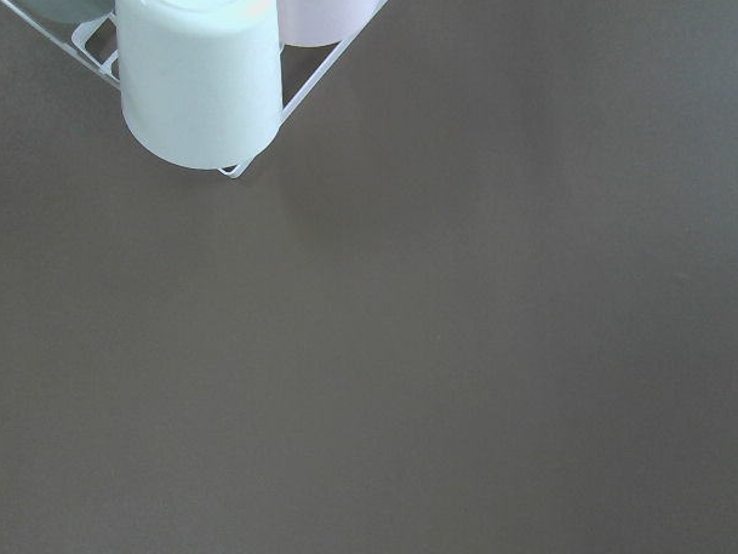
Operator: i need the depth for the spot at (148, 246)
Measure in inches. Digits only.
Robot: 14.4
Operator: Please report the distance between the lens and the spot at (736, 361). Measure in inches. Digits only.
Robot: 14.5
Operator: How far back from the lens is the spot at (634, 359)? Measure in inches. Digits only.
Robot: 14.5
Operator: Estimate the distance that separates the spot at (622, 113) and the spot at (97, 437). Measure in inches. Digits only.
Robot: 15.8
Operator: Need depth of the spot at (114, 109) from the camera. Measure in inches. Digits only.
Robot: 14.3
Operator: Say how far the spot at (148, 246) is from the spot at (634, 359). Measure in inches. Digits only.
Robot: 12.8
